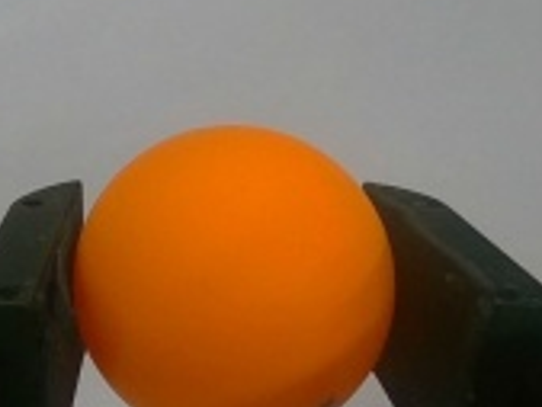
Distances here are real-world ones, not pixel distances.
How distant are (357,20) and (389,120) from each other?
0.171ft

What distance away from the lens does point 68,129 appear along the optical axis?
24.5cm

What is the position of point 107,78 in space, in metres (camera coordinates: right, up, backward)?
(-0.063, 0.048, -0.261)

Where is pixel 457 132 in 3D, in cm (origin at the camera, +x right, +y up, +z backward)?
(7.2, 2.8, -29.4)

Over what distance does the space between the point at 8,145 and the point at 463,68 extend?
19.2cm

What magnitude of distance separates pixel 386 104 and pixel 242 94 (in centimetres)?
5.9

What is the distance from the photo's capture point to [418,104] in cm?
29.6

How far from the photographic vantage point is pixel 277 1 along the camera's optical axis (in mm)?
305

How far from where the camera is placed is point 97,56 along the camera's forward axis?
10.45 inches

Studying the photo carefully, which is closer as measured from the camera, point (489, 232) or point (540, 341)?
point (540, 341)

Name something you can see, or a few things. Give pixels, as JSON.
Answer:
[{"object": "orange ball", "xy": [235, 280]}]

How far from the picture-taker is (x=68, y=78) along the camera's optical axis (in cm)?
25.7

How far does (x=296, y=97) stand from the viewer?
281 millimetres

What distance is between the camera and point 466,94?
306 mm

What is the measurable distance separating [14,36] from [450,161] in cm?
17.6

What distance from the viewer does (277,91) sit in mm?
280
